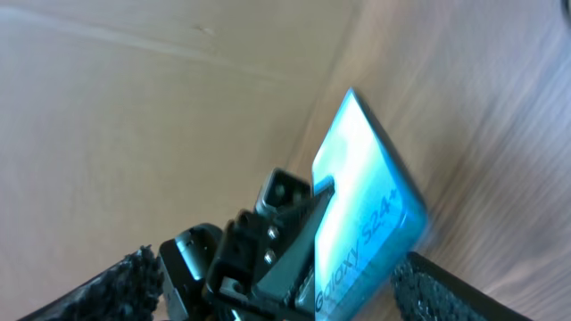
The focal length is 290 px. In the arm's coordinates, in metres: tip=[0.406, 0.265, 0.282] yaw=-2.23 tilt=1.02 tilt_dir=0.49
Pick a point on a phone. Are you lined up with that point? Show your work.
Phone: at (373, 223)
Going straight down, the gripper lands at: (354, 245)
Offset right in the picture ≈ 0.008 m
Offset up in the picture ≈ 0.010 m
Picture right, in the arm's axes = (cos(yaw), sin(yaw)) = (cos(-2.23), sin(-2.23)) = (-0.612, -0.790)
Picture up, in the arm's axes = (-sin(yaw), cos(yaw)) = (0.790, -0.612)
Move = offset right × picture right + offset up × picture up = 0.008 × (-0.612, -0.790) + 0.010 × (0.790, -0.612) = (0.003, -0.012) m
Target = tip + move = (0.406, 0.265) + (0.003, -0.012) = (0.409, 0.253) m
Length of the move = √(0.003² + (-0.012)²) = 0.012 m
Lined up (within 0.02 m)? 0.012 < 0.02, so yes
